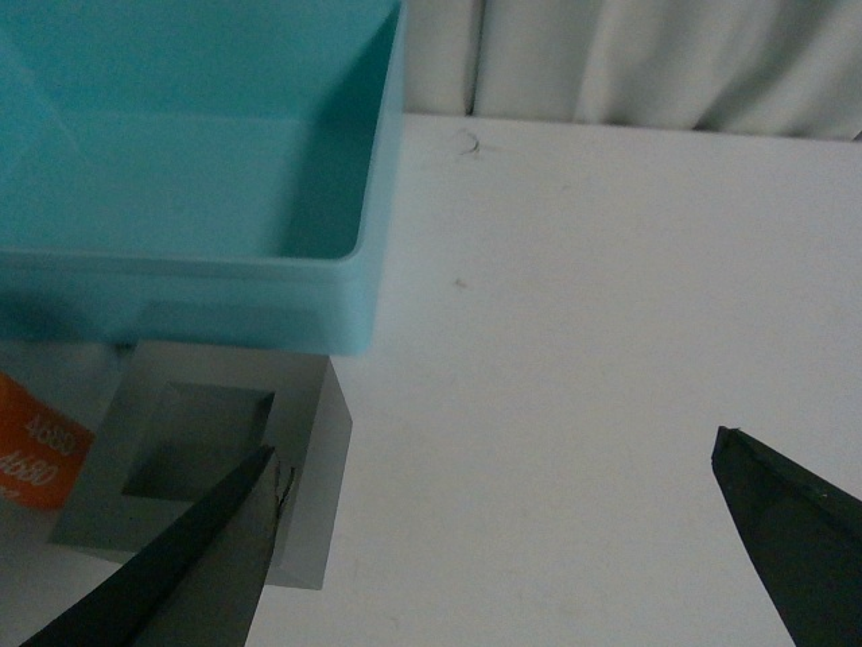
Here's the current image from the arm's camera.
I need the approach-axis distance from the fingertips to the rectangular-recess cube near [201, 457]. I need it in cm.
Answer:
9.5 centimetres
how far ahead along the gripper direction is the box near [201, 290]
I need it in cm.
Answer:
16.3 centimetres
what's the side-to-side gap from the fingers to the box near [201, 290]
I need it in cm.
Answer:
12.3 centimetres left
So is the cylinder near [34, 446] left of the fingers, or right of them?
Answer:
left
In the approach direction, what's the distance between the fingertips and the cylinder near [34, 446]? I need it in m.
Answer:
0.109 metres
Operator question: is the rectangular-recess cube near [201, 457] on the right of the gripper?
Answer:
no
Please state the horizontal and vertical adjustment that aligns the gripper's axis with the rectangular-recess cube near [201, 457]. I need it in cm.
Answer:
10.7 centimetres left and 9.2 centimetres down
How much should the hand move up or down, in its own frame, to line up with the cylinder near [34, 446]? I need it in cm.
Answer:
10.0 centimetres down
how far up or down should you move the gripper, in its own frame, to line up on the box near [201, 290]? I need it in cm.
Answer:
4.6 centimetres down
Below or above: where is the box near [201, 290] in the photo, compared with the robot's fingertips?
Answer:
above
